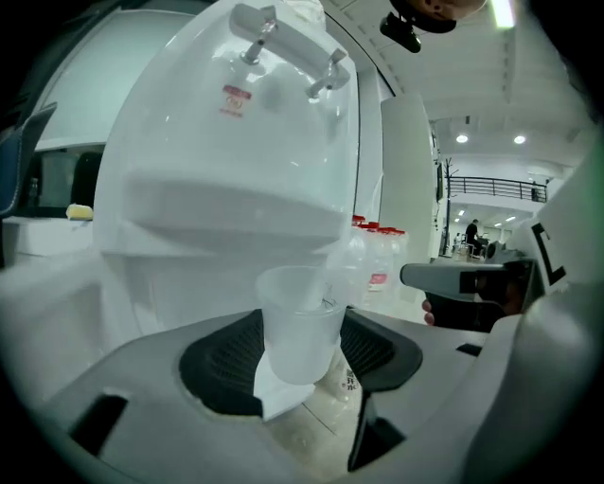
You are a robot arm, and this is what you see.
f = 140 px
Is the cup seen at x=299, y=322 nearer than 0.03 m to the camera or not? No.
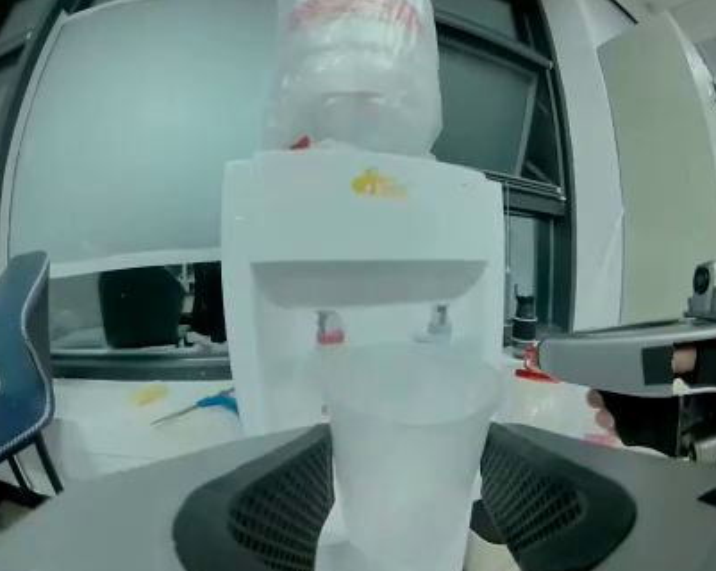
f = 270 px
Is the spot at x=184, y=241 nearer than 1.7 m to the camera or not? Yes.
